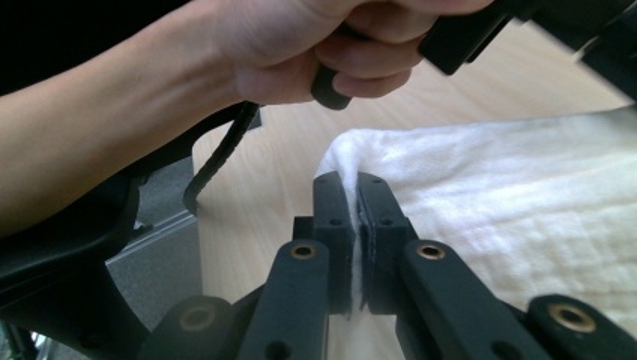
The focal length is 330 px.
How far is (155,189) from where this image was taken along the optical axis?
1.513 m

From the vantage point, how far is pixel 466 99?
0.947 feet

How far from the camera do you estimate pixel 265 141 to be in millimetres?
333

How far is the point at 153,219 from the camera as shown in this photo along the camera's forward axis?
1.359m

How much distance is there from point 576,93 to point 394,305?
10.79 inches

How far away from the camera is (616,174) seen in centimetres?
18.8

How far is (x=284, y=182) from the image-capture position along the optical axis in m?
0.282

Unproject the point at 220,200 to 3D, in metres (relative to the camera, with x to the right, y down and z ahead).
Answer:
(-0.087, 0.018, 0.290)

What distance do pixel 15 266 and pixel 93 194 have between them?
0.069 meters

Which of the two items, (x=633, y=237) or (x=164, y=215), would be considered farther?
(x=164, y=215)

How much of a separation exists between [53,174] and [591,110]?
0.367 metres

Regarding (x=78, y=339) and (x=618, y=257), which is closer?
(x=618, y=257)

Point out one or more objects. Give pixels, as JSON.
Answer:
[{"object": "cloth", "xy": [526, 203]}]

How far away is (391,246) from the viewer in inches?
3.08

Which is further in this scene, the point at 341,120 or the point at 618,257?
the point at 341,120

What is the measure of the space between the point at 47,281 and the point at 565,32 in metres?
0.315

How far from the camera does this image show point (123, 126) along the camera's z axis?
183mm

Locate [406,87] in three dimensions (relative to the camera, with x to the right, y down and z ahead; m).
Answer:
(0.089, -0.092, 0.327)
